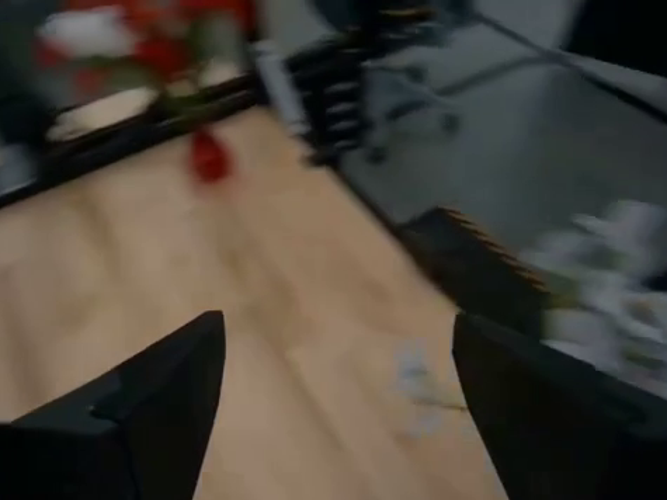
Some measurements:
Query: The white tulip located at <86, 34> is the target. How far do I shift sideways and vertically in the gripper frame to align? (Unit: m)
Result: It's 0.208 m to the left and 0.105 m up.
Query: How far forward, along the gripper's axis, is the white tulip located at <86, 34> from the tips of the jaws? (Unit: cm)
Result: Around 34.9 cm forward.
